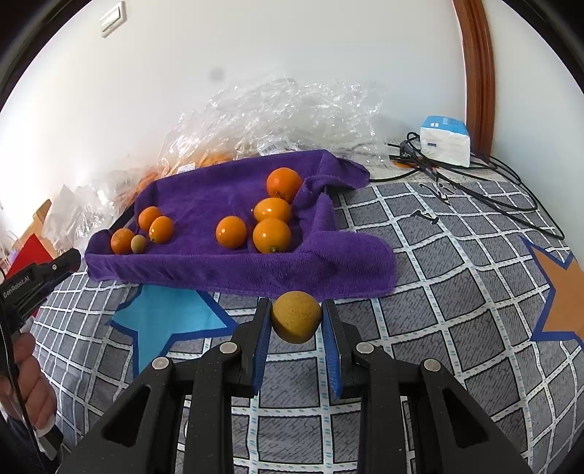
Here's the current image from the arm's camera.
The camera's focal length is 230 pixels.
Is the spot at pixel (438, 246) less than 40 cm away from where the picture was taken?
yes
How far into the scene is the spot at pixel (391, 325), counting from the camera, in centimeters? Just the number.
13.4
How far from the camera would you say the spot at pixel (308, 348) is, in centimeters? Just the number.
13.7
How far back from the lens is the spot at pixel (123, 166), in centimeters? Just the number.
46.1
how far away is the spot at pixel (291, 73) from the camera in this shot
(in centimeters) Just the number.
34.2
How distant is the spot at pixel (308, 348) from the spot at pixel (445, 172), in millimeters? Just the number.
304
